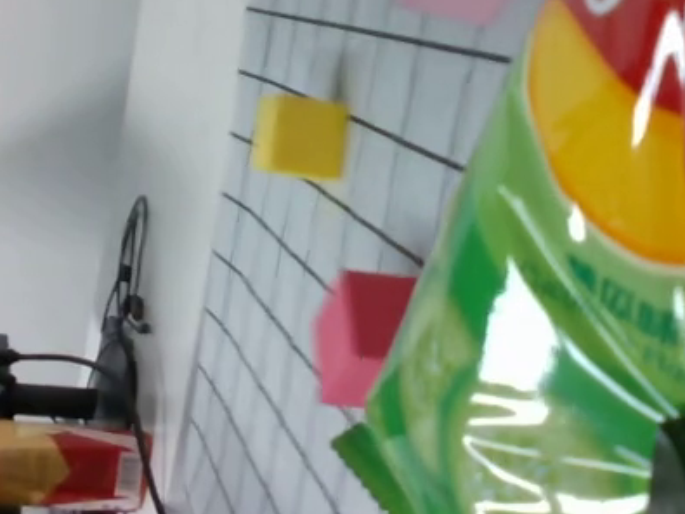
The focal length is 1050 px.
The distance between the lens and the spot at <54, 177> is 1.322 metres.
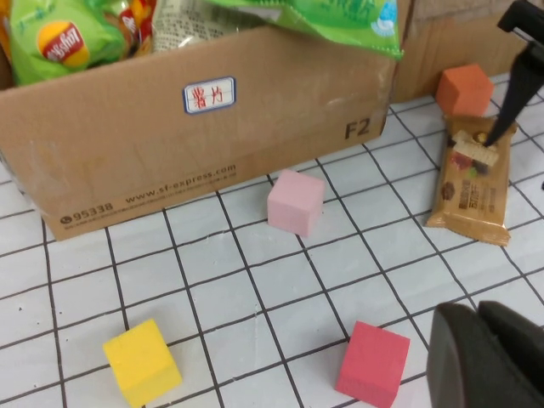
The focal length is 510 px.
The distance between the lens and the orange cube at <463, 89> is 0.482 metres.
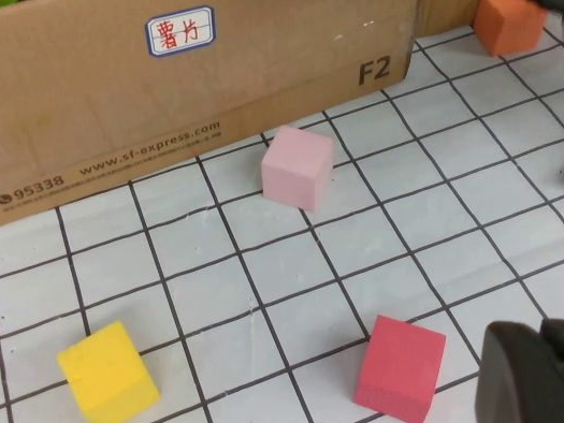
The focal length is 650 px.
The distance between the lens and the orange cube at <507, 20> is 0.474 metres.
